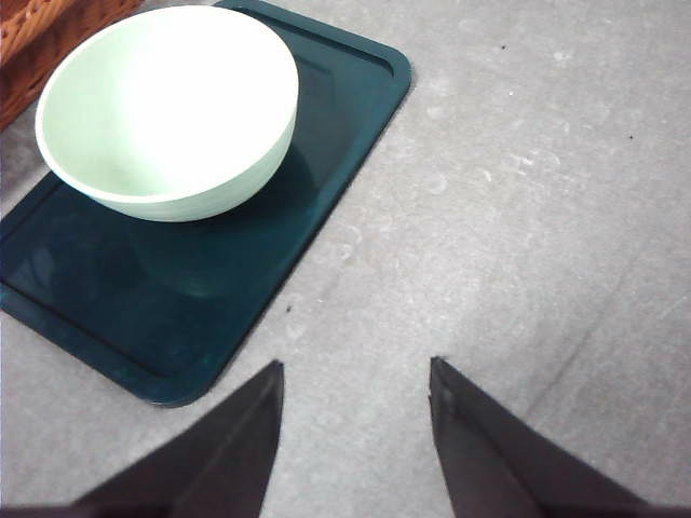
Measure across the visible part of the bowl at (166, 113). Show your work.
Real span ≈ 12.6 cm
Edge pixels: (37, 113), (295, 113)
Span in the image = 295 - 37 = 258 px
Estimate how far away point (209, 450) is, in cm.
8.1
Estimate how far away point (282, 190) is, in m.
0.29
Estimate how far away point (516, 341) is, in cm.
25.3
